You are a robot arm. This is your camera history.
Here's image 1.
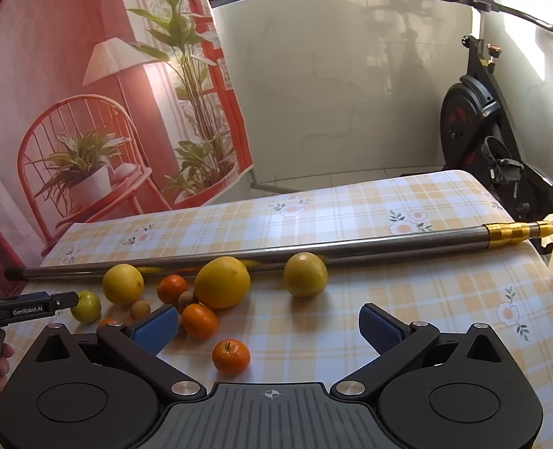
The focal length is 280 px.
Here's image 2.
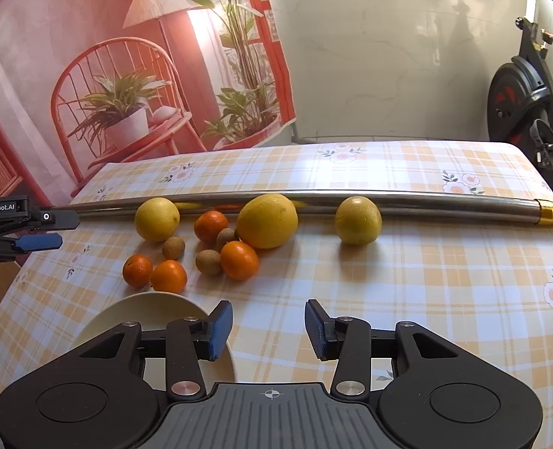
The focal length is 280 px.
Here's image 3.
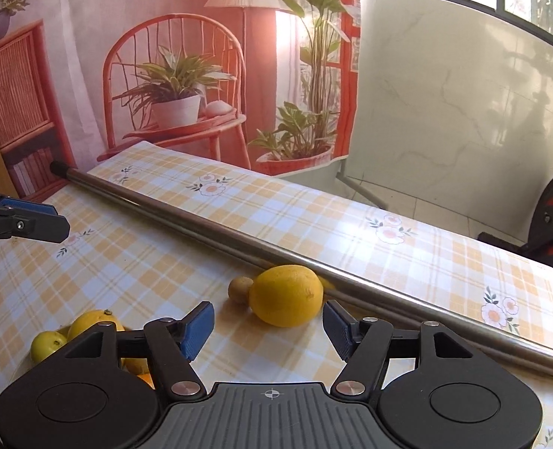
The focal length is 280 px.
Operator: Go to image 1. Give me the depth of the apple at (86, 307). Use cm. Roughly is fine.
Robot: 30 cm
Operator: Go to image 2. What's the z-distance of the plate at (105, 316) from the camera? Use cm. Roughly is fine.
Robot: 24 cm
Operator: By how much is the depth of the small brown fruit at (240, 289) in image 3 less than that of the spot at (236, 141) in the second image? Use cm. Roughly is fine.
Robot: 80 cm
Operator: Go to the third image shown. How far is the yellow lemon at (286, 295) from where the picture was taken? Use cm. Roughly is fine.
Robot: 22 cm
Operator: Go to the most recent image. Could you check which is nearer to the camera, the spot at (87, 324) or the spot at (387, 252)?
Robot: the spot at (87, 324)
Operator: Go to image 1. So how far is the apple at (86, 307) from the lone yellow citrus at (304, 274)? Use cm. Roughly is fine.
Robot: 29 cm
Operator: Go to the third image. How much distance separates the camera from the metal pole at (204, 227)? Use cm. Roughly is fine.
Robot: 31 cm
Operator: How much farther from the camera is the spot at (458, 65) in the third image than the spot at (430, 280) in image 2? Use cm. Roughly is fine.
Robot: 62 cm
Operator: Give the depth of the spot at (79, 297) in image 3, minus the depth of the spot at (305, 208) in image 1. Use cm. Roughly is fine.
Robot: -17 cm
